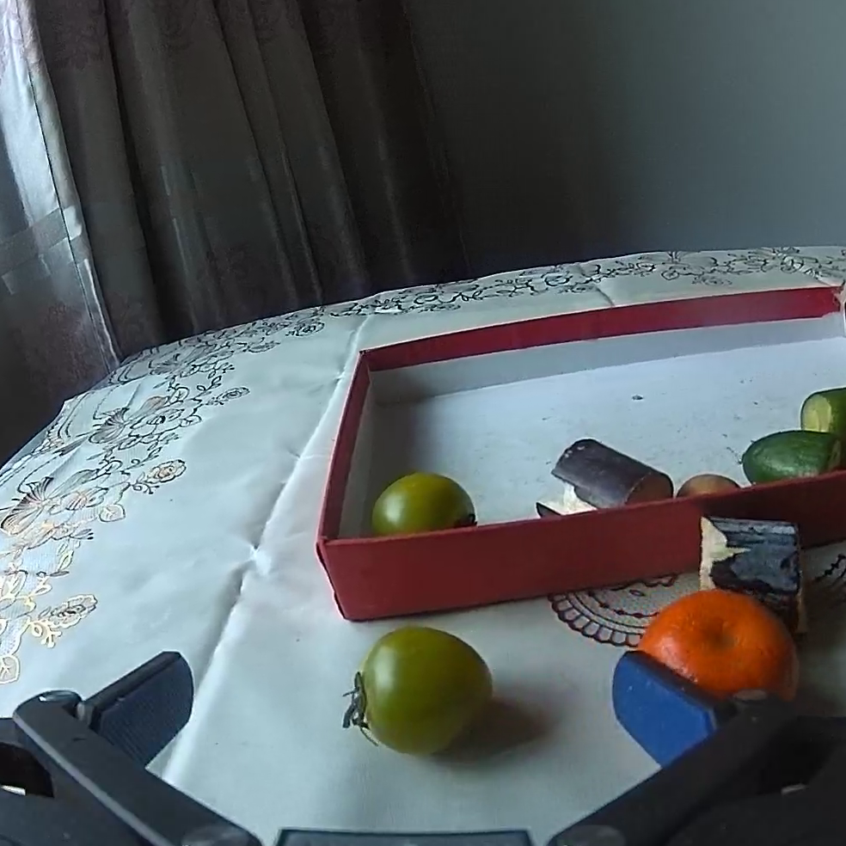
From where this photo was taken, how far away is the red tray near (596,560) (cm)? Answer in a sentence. The z-distance from the camera to the red tray near (596,560) is 19.9 cm.
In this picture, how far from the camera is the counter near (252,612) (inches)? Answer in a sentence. In this image, the depth of the counter near (252,612) is roughly 9.3 in.
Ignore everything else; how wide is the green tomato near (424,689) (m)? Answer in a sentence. To grasp the green tomato near (424,689), the gripper must open about 0.033 m.
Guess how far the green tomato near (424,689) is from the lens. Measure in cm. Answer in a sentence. In this image, the depth of the green tomato near (424,689) is roughly 15.4 cm.
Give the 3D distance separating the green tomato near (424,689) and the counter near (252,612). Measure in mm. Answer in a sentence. The segment joining the green tomato near (424,689) and the counter near (252,612) has a length of 104 mm.
